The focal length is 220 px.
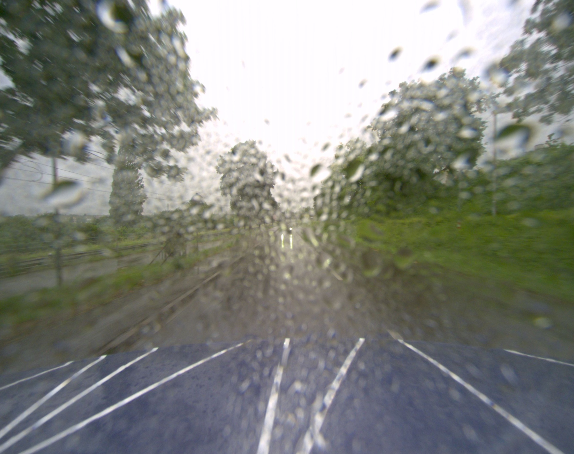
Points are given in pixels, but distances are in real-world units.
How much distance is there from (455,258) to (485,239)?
1.07 metres

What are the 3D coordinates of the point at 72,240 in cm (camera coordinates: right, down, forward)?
(-2959, 188, 3066)

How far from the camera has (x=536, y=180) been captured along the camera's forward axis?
45.2 feet

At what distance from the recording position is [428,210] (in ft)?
71.4

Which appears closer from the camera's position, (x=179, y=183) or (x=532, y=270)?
(x=532, y=270)

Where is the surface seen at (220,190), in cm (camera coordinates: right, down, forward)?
(-932, -507, 3096)

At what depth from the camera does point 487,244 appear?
6.96m

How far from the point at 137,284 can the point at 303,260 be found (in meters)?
6.16

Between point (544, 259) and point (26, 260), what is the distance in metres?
17.3

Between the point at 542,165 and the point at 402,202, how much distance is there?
15660 millimetres

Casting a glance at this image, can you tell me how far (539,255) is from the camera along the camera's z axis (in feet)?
17.9

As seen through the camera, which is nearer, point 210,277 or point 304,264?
point 210,277

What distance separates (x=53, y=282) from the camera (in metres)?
8.45

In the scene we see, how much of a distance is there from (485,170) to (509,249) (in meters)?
18.9

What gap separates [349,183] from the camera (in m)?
49.2

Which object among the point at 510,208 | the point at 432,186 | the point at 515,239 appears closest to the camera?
the point at 515,239

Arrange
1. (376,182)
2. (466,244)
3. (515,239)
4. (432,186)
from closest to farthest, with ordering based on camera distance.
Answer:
(515,239) < (466,244) < (376,182) < (432,186)

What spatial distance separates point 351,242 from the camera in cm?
1732

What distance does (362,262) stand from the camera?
29.8 ft

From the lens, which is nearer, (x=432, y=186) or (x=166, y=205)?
(x=166, y=205)

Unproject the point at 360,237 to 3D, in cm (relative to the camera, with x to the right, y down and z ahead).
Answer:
(587, 88, 1765)

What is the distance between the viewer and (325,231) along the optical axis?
3220cm

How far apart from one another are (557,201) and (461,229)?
25.2 feet
